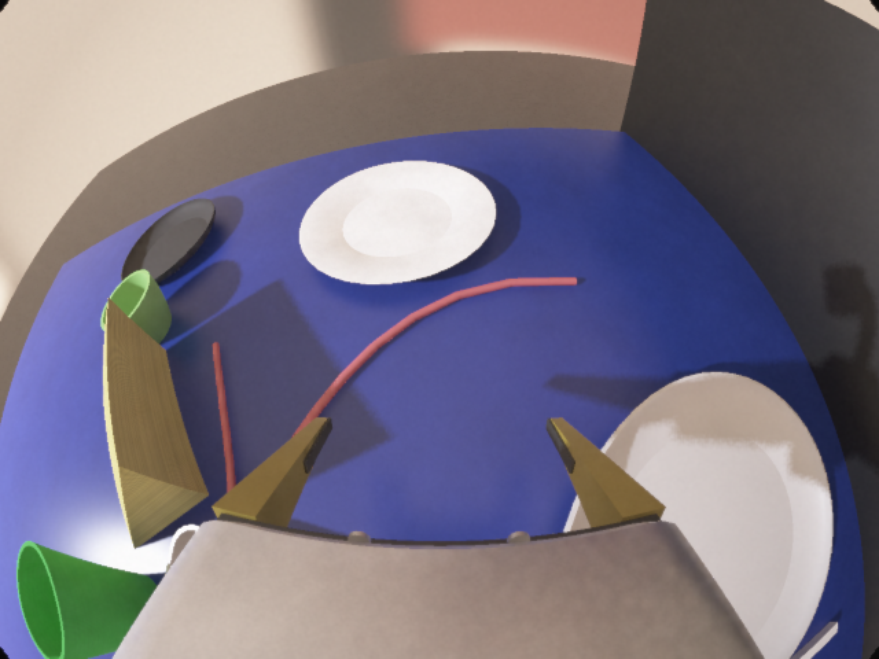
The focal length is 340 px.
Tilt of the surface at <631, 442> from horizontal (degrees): 26
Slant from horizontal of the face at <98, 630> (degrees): 83
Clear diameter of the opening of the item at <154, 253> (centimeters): 14.9
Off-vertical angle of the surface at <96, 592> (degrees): 7
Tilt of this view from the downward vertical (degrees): 33
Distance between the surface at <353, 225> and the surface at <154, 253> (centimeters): 28.9
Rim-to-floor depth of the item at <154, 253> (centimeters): 1.8
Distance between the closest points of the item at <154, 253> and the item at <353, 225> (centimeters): 12.7
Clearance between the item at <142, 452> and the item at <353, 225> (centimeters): 16.0
